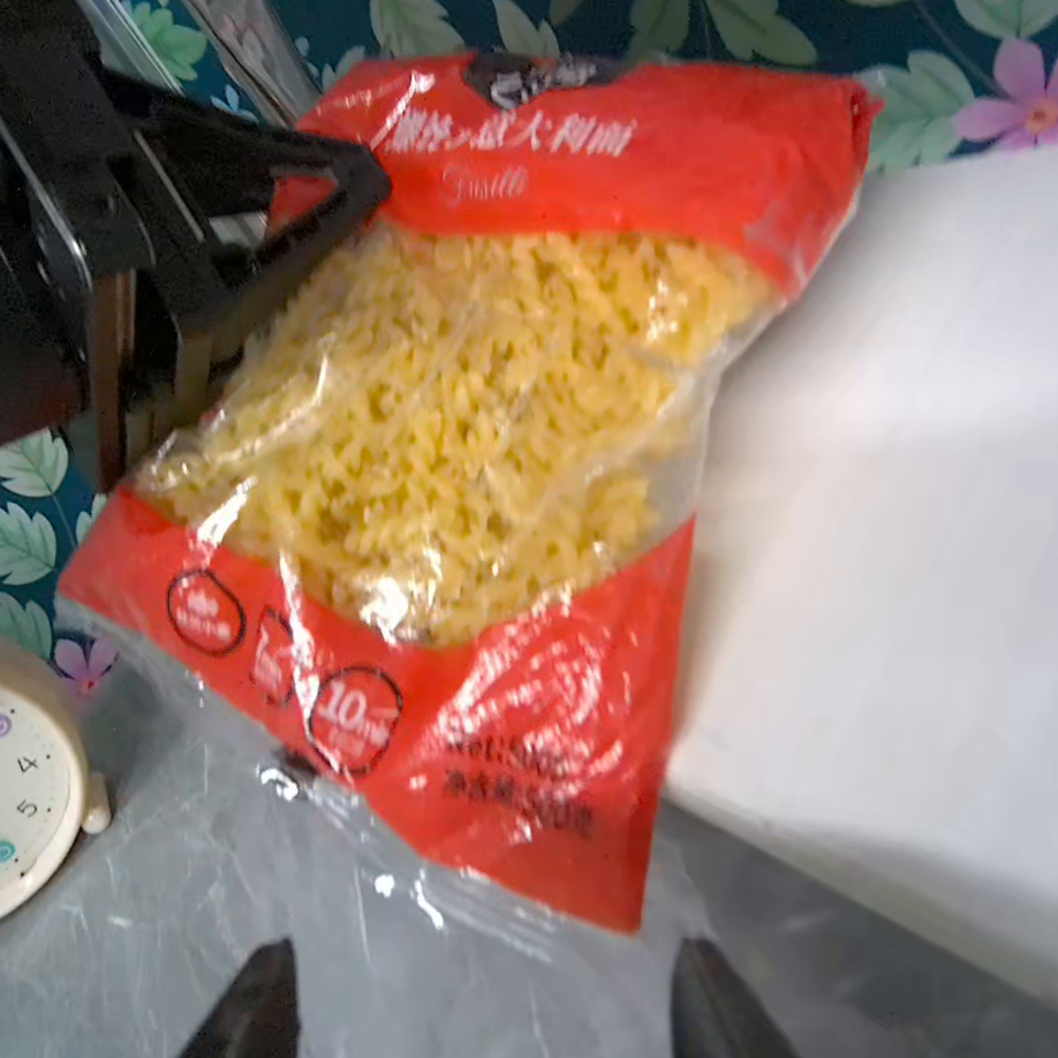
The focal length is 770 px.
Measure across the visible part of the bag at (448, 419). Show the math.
Actual size ≈ 19.0 cm
Opposite edges: (341, 780), (556, 60)
Size in the image = sqrt((556 - 341)^2 + (780 - 60)^2) = 751 px
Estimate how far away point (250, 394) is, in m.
0.192
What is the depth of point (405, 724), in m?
0.167
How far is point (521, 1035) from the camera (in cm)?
20.0
